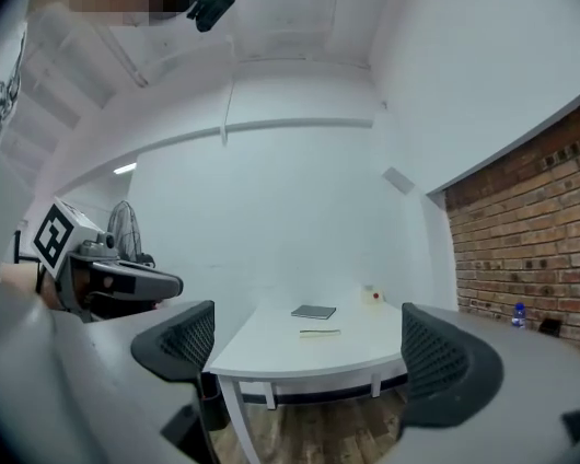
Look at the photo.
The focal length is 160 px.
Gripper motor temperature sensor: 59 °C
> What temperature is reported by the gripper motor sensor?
The gripper motor sensor reports a temperature of 59 °C.
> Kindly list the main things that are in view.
White table, flat grey object, fan, square marker, blue bottle, brick wall, gripper fingers.
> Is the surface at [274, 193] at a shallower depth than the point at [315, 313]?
No.
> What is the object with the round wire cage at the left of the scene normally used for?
It is a fan, which is normally used to circulate air and cool a room.
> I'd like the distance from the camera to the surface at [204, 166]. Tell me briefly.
The surface at [204, 166] sits about 1.294 m away.
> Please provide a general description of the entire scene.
The photo shows an indoor space with high white walls, a wooden-look floor and a section of exposed brick on the right. A white table holding a few items, including a flat grey object, stands between the dark, textured gripper fingers in the foreground. A fan and a device with a black-and-white square marker are visible on the left.
